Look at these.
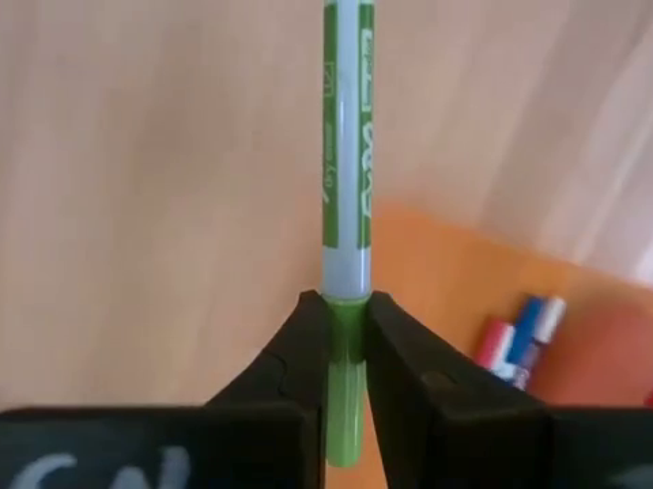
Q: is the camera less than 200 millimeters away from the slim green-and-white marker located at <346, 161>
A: yes
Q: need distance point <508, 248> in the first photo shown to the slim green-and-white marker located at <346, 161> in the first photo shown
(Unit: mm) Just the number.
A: 205
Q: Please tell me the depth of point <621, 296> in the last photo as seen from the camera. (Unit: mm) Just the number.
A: 319
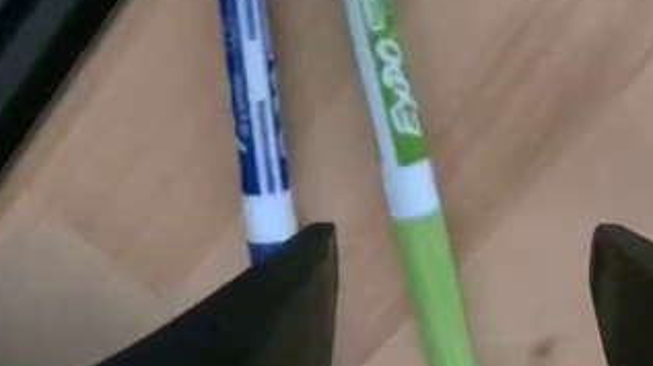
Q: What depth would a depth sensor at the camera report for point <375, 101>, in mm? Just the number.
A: 143
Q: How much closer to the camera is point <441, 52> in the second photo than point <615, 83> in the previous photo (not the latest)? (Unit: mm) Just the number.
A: 114
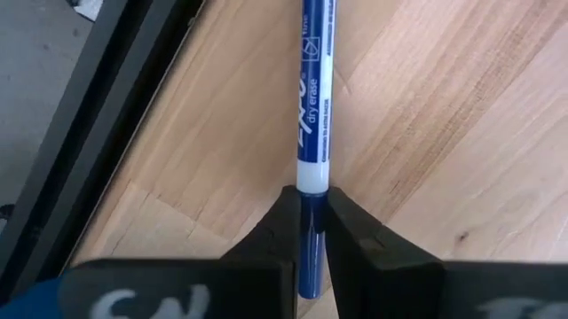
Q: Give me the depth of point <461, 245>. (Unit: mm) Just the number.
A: 114
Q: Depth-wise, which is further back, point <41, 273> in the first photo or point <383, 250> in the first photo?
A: point <383, 250> in the first photo
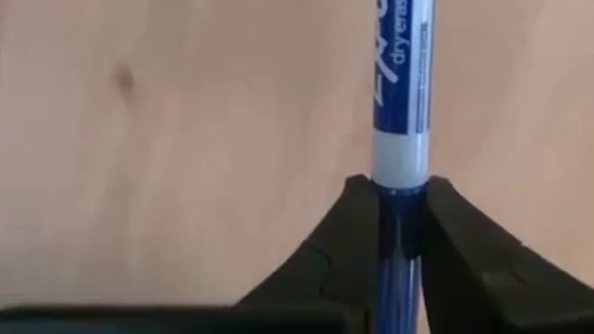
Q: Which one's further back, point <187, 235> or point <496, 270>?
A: point <187, 235>
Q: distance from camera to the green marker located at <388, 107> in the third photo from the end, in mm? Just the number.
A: 143
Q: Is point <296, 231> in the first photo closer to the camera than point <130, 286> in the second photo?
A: no
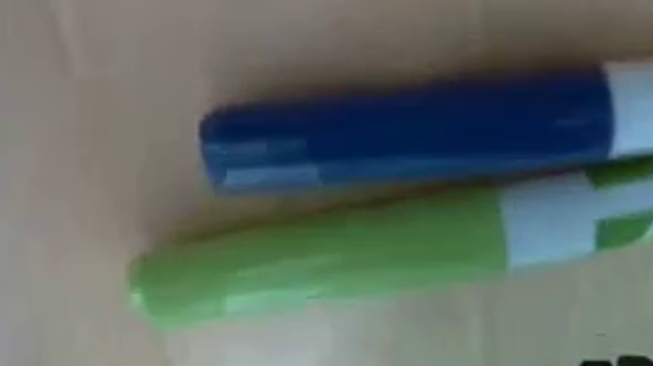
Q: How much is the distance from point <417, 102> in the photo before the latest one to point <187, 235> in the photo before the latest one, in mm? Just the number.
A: 99
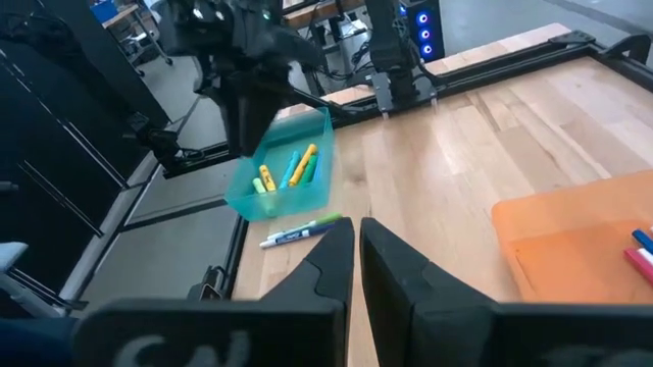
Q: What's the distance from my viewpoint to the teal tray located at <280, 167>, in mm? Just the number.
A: 738
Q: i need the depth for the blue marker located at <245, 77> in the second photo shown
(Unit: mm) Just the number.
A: 146
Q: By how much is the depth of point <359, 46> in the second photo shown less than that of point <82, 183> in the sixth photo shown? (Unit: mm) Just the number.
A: 2359
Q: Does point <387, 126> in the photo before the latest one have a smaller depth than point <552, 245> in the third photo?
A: yes
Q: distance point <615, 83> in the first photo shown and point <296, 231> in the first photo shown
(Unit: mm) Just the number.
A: 197
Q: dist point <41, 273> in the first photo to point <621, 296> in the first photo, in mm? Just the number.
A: 357
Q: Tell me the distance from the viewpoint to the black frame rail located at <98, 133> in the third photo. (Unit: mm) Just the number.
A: 98
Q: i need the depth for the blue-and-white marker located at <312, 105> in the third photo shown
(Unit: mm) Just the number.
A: 88
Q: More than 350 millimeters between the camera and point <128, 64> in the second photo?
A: no
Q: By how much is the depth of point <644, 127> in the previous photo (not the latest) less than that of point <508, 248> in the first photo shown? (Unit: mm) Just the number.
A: 181
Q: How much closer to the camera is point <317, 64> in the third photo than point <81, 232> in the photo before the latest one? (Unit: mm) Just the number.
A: 27
